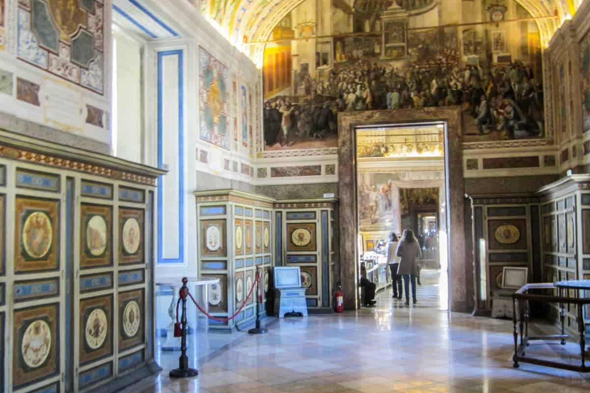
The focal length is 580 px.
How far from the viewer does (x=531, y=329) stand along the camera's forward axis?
12244 millimetres

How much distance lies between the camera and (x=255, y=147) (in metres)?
16.3

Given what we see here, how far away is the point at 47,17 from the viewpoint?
7186 mm

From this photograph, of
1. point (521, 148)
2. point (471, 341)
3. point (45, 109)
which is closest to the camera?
point (45, 109)

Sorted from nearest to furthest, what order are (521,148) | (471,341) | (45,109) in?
(45,109) < (471,341) < (521,148)

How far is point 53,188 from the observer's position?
614 centimetres

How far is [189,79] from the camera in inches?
485

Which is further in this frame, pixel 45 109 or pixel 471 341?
pixel 471 341

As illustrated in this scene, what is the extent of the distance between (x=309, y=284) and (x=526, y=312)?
7000 mm

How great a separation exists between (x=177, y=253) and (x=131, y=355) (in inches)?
174

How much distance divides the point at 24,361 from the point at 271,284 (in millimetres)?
9395

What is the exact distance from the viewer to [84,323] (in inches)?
261

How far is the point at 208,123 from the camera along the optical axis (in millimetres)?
13050

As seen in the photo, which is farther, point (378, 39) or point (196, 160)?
point (378, 39)

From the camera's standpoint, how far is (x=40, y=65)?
23.1ft

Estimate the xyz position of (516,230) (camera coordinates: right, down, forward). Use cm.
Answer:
(543, 85, 1428)

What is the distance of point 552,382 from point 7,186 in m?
6.84

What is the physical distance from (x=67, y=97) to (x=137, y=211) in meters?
1.76

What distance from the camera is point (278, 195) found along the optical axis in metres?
16.3

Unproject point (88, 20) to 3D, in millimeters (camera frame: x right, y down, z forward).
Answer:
(-2890, -2460, 8104)

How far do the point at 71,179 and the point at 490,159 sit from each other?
11.7 meters

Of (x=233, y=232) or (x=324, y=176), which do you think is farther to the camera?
(x=324, y=176)

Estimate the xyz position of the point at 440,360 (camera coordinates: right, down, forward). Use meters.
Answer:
(2.21, 2.50, 8.80)
